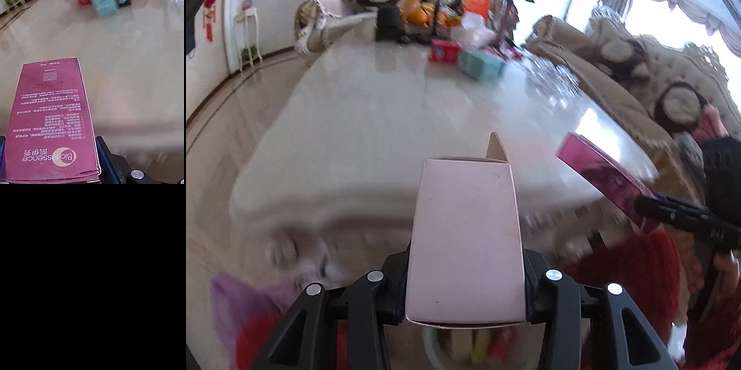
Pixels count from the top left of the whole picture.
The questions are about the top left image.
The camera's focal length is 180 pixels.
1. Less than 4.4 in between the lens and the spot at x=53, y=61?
no
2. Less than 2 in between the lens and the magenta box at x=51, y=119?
no
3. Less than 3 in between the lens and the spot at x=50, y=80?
no
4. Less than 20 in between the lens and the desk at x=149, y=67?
yes
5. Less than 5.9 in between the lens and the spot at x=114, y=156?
yes
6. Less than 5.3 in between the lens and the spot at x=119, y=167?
yes
